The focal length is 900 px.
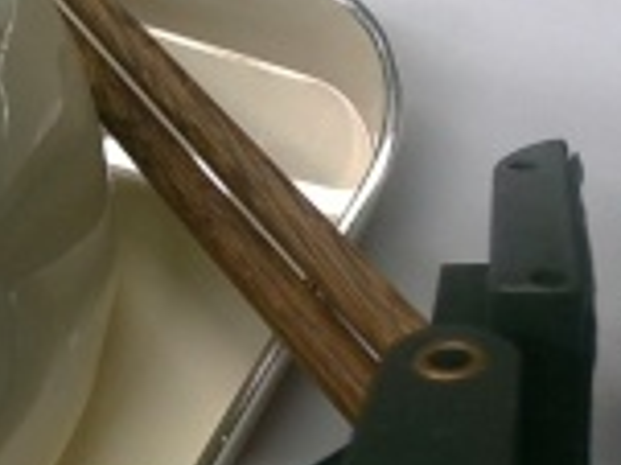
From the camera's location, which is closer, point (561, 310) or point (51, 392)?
point (561, 310)

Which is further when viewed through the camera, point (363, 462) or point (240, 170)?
point (240, 170)

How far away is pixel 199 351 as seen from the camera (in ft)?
0.460

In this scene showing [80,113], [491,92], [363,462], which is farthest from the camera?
[491,92]

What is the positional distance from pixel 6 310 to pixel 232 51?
0.252 feet

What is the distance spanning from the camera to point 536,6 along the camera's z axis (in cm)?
15.0

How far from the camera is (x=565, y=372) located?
7.5cm

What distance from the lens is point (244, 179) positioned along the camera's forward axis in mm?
130

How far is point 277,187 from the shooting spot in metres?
0.128

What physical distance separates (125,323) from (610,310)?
0.072m

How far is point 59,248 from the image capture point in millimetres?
107

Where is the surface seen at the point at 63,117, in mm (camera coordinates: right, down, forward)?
(-26, -13, 105)

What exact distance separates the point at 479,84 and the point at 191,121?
46 mm

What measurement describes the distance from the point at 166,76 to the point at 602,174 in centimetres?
6.8

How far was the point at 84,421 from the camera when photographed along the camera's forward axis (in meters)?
0.141

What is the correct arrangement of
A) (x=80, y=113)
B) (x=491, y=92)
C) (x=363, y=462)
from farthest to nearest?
1. (x=491, y=92)
2. (x=80, y=113)
3. (x=363, y=462)

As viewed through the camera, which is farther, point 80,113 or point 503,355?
point 80,113

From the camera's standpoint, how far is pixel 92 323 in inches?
4.80

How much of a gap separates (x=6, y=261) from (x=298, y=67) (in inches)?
2.83

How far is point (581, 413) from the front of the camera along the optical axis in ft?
0.247

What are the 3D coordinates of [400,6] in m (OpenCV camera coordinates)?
(0.016, -0.041, 0.160)

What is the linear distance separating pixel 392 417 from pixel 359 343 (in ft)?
0.110

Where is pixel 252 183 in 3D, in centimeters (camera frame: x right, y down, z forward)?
(-0.7, -0.7, 12.9)
